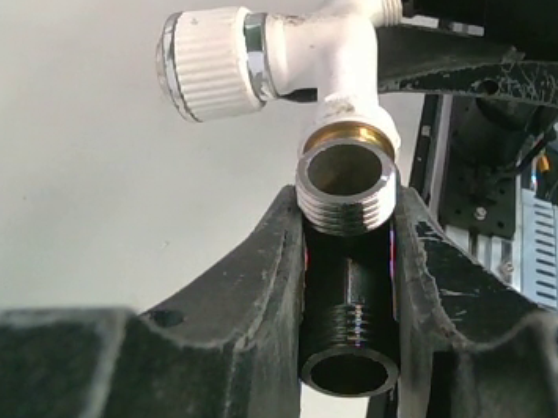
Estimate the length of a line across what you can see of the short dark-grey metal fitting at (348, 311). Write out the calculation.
Real size: about 3.2 cm
Endpoints: (348, 238), (348, 396)
Size in the image = 396 - 238 = 158 px
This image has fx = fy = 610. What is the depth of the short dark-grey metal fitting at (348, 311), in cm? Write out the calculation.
Distance = focal length * real size / size in the image = 610 * 3.2 / 158 = 12.4 cm
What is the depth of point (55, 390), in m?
0.032
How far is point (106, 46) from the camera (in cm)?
60.2
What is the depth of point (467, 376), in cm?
5.5
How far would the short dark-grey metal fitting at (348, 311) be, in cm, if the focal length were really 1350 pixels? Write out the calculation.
Distance = focal length * real size / size in the image = 1350 * 3.2 / 158 = 27.3 cm
